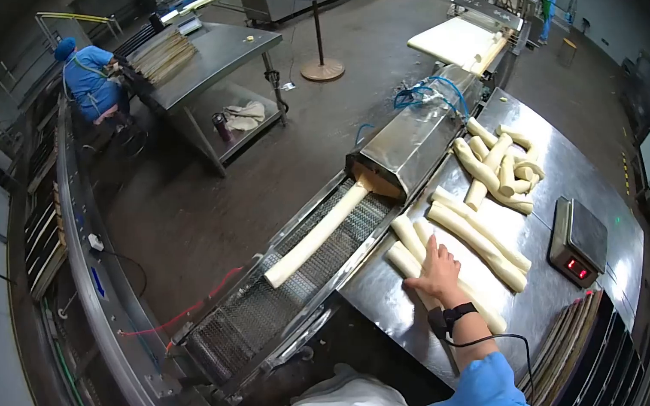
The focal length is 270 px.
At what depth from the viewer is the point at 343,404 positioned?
38.6 centimetres

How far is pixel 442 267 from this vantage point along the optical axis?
1.844ft

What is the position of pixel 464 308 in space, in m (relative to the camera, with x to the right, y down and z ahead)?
(0.272, 0.196, 0.426)

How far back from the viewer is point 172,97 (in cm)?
109.0

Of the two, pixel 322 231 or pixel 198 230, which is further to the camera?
pixel 198 230

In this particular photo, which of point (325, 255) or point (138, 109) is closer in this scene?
point (325, 255)

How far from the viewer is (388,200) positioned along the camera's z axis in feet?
2.49

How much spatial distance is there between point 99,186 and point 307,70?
2256mm

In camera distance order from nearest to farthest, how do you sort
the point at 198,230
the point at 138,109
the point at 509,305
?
the point at 509,305
the point at 198,230
the point at 138,109

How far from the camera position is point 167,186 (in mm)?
1818

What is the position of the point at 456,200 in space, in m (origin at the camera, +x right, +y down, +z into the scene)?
(0.388, -0.012, 0.710)

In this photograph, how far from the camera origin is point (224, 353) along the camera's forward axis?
0.56 metres

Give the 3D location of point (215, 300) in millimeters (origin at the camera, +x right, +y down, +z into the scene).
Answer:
(-296, 264, 641)

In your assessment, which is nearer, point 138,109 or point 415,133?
point 415,133

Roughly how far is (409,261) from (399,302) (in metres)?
0.10

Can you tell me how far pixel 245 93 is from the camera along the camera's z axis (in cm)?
193.7

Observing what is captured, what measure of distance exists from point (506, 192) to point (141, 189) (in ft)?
7.81

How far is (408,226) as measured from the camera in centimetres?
66.9

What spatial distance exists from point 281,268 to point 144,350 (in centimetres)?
60.7

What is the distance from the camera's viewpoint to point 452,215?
0.67 metres

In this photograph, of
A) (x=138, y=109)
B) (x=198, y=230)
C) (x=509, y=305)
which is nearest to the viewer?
(x=509, y=305)

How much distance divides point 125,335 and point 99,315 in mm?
110

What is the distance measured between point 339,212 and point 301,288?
226mm
